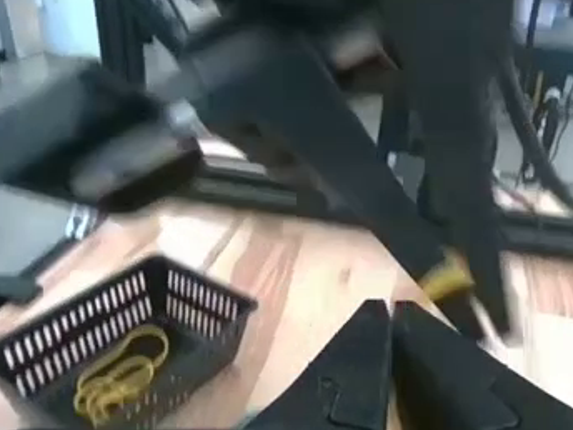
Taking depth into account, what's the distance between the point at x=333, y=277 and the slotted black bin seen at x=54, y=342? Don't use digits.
twenty-five centimetres
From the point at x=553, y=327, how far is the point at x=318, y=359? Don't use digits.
forty-six centimetres
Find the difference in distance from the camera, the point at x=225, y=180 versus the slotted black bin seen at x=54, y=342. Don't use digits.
twenty-eight centimetres
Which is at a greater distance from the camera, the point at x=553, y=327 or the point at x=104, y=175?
the point at x=553, y=327
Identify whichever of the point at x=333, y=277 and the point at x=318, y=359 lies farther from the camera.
the point at x=333, y=277
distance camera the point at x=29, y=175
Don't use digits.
fourteen centimetres
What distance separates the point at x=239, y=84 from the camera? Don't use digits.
twelve centimetres
